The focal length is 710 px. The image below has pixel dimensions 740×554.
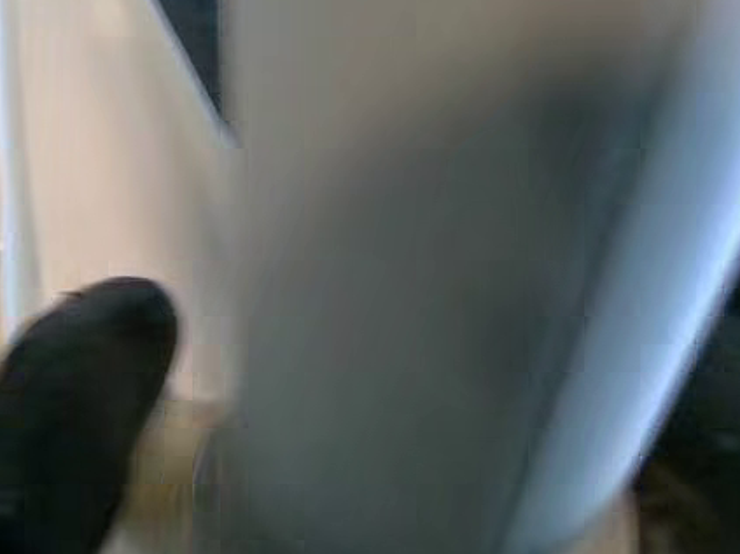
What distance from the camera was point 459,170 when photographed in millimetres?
49

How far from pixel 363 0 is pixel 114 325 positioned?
4.8 centimetres

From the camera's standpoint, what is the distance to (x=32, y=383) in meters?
0.066

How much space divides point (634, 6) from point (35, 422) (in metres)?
0.058

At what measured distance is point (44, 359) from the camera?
0.226 ft

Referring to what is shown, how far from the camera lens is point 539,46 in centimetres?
4.5

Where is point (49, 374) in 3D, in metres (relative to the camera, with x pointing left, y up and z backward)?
(0.031, -0.010, -0.067)

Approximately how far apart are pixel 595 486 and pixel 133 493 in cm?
5.7

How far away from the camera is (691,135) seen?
0.163 ft

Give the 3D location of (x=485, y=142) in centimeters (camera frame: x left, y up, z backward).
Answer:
(-0.8, 0.9, -4.8)

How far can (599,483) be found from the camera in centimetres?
6.7

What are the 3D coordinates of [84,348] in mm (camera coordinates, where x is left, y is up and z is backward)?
(30, -7, -72)

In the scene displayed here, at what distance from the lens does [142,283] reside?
9.1 centimetres

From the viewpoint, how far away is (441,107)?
4.8 cm

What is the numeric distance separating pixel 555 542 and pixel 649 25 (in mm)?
47

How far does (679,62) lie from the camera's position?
0.152 feet
